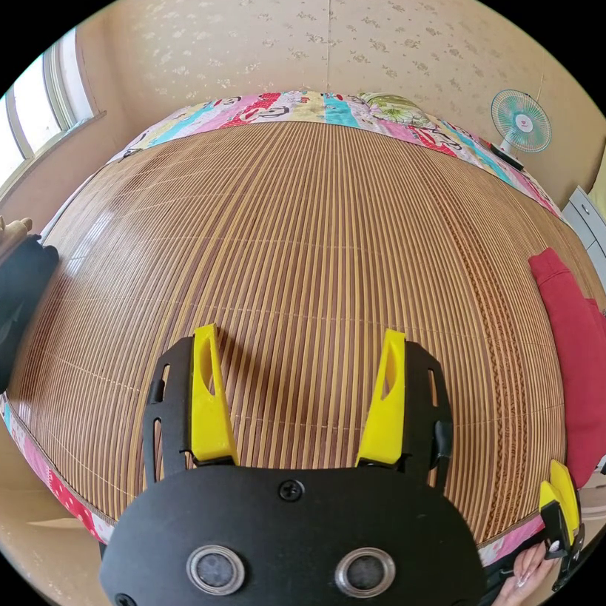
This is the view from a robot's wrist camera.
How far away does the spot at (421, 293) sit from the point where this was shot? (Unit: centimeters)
21.9 cm

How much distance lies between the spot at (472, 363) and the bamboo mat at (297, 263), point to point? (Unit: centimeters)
22.5 cm

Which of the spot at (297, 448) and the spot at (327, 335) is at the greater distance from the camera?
the spot at (327, 335)

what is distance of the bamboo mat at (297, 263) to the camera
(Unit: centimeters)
23.5 cm

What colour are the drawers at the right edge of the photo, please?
The drawers are white.

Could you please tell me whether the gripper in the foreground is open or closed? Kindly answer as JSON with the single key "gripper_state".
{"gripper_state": "open"}

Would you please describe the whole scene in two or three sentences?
A wide fisheye view shows a bed covered with a striped brown mat, with colourful patterned bedding visible around its edges. A gripper with two jaws is in the foreground, and part of a second gripper and a hand can be seen at the lower right. A window is on the left, patterned wallpaper covers the far wall, and a fan stands near the bed on the right.

